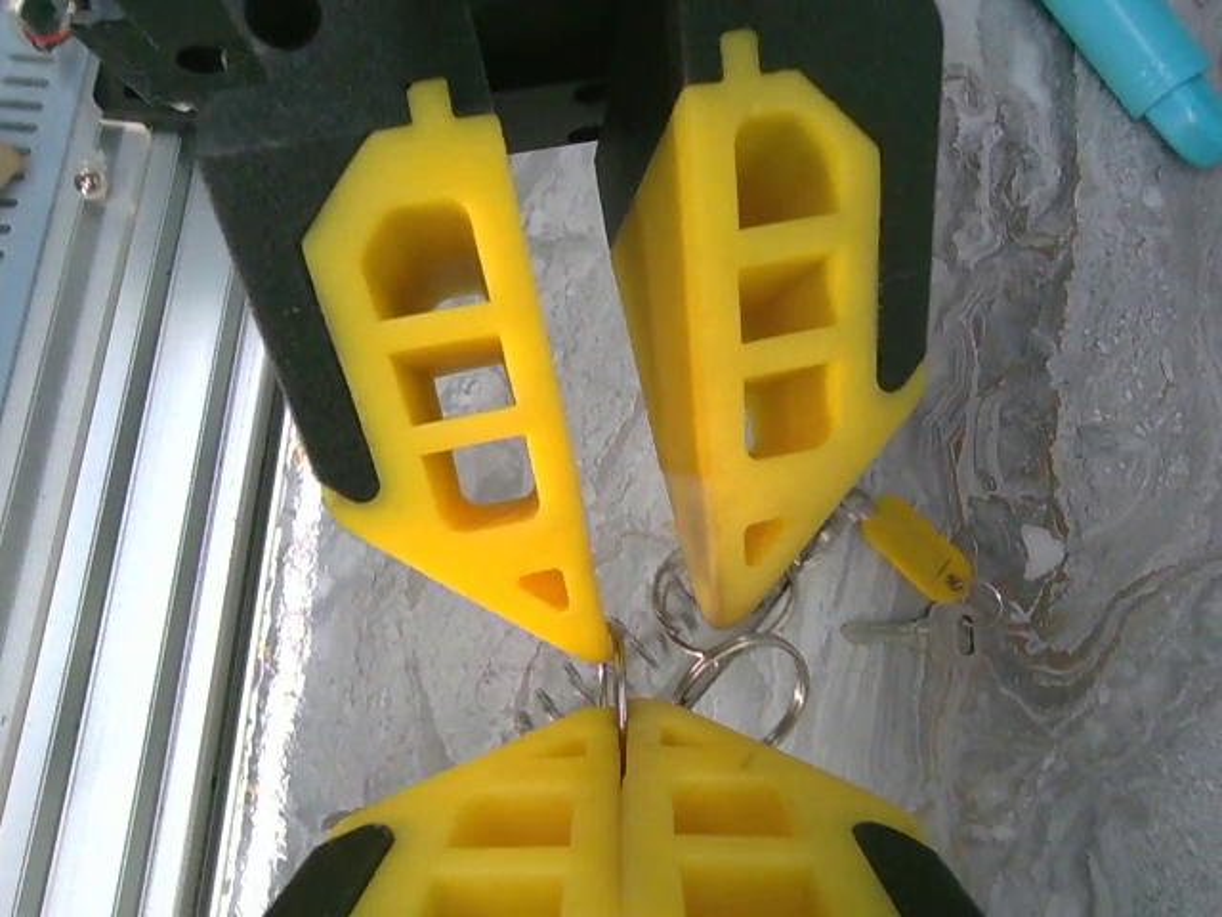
Question: Measure longest side of the yellow tag. Roughly is fine.
Answer: 2 inches

Question: What's the z-distance of the silver key seen at <948, 631> from the camera?
Options: 17 inches | 11 inches
Answer: 11 inches

Question: What's the camera's distance to the yellow tag?
Options: 16 inches | 11 inches | 22 inches
Answer: 11 inches

